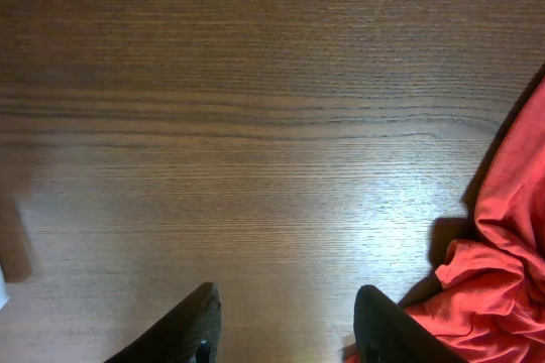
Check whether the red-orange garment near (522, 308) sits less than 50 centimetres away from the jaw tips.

Yes.

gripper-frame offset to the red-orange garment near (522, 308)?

Right: 18.0 centimetres, down: 12.1 centimetres and forward: 11.5 centimetres.

